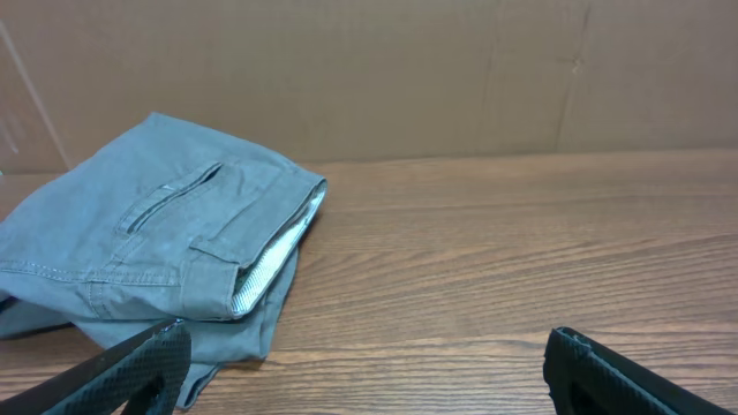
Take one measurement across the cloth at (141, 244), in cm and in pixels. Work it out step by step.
True size: about 24.4 cm
Edges: (26, 200), (283, 300)
Size in the image = sqrt((283 - 26)^2 + (300 - 200)^2) = 276 px
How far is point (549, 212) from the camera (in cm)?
47.2
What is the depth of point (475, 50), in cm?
55.8
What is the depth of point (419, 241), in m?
0.42
